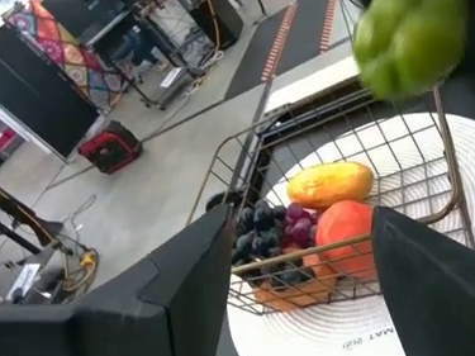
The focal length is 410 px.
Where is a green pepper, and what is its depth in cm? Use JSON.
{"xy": [409, 28], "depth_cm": 20.6}
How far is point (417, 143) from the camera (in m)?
0.50
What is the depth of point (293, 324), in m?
0.43
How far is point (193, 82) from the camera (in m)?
4.30
